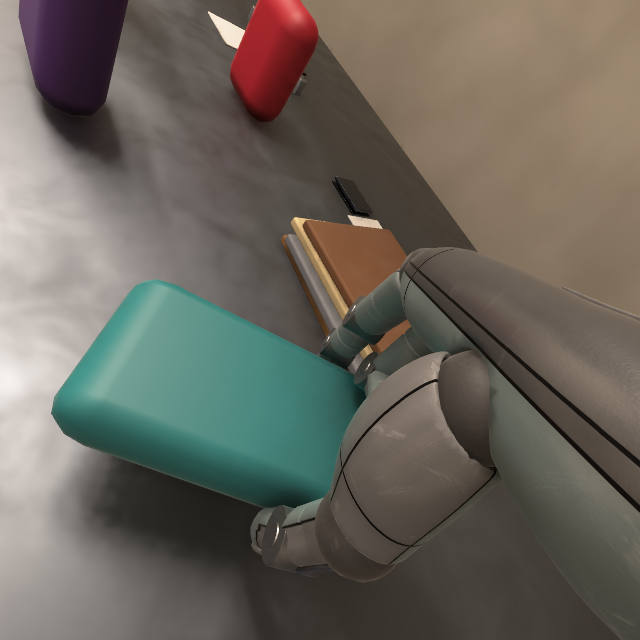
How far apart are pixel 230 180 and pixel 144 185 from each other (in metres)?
0.095

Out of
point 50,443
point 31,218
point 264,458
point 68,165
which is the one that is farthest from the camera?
point 68,165

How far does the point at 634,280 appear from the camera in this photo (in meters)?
0.610

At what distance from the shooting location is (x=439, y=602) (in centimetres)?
25.4

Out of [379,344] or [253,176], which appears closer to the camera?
[379,344]

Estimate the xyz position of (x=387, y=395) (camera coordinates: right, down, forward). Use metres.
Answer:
(0.016, 0.018, 0.094)

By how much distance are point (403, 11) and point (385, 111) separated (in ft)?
0.676

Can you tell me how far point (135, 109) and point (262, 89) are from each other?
154 millimetres

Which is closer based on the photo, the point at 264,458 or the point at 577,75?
the point at 264,458

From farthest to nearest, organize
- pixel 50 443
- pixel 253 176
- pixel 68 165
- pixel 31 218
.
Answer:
1. pixel 253 176
2. pixel 68 165
3. pixel 31 218
4. pixel 50 443

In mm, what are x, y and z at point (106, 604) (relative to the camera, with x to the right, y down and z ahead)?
(-90, 120, 164)

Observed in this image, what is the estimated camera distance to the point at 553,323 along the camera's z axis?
0.076 metres

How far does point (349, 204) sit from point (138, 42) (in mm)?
302

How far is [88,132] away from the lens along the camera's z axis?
316 millimetres

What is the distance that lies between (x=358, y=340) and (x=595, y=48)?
752 mm

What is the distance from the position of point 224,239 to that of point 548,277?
609 millimetres

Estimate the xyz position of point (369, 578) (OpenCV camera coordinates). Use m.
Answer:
(0.013, 0.070, 0.106)

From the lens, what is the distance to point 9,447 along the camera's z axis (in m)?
0.175

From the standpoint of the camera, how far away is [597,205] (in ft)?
2.094

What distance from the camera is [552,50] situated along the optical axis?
0.671 m

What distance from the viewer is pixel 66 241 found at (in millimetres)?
250

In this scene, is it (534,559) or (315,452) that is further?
(534,559)

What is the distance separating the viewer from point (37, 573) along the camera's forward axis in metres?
0.158
